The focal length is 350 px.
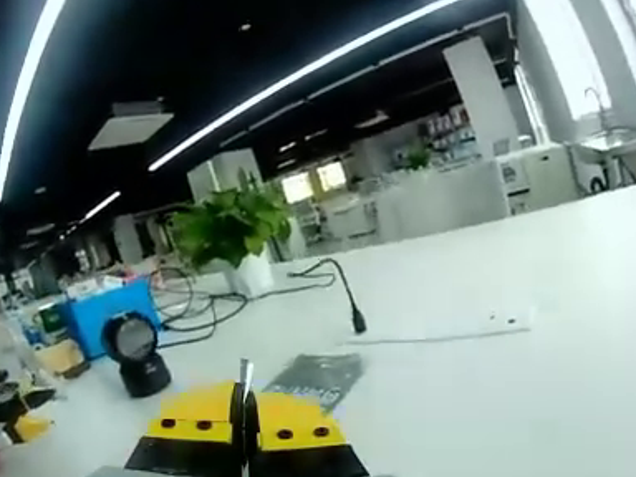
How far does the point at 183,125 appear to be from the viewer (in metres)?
4.556

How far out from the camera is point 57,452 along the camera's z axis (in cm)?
30.7

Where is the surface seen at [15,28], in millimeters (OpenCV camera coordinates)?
(-2118, -1523, 1470)

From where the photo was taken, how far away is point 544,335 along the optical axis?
33.0cm

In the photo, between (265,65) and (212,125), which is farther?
(212,125)

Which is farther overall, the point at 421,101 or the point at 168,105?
the point at 421,101

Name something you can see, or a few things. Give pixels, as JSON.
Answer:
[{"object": "thin sheet good", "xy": [245, 391]}, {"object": "table", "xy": [605, 356]}]

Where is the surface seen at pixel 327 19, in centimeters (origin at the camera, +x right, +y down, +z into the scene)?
(17.5, -225.7, 314.3)

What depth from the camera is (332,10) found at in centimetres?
302.5

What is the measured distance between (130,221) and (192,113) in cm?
216.0

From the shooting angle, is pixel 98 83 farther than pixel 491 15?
No

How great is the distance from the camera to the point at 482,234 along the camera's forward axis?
2.673 ft

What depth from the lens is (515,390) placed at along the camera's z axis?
270 millimetres

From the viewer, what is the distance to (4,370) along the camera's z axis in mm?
627

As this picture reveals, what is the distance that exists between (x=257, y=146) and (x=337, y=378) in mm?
5389

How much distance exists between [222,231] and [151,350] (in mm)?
480

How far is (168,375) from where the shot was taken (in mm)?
504

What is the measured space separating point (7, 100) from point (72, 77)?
73.3 cm
